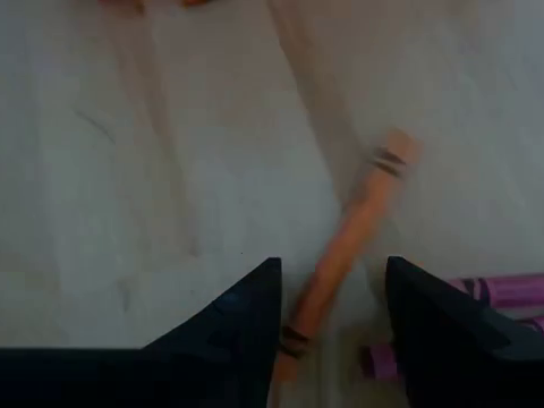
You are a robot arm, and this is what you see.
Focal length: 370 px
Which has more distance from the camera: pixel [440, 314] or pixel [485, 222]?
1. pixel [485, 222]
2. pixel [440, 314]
1.
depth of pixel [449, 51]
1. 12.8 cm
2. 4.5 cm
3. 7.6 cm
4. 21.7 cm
1.
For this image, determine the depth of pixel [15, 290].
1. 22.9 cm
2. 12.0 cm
2.
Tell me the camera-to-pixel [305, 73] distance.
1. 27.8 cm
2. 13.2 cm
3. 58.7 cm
2.
